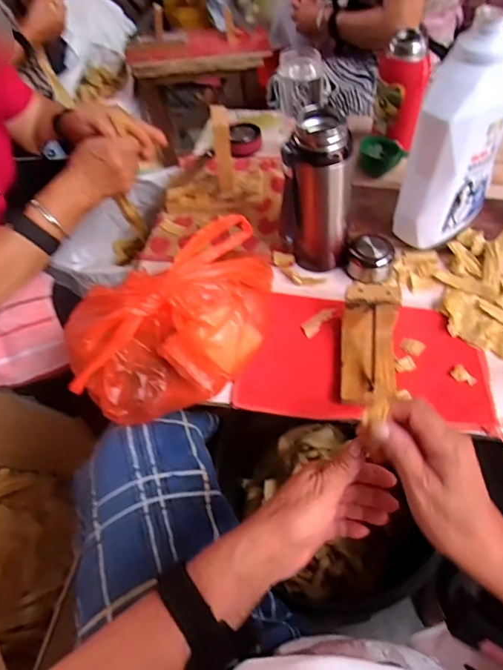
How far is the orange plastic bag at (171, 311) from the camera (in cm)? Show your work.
Edge pixels: (70, 390), (273, 274)
True size ~ 25.3 cm
Apparent size = sqrt((273 - 70)**2 + (390 - 274)**2) = 234 px
Focal length ~ 430 px
Depth = focal length * true size / apparent size = 430 * 25.3 / 234 = 46.5 cm
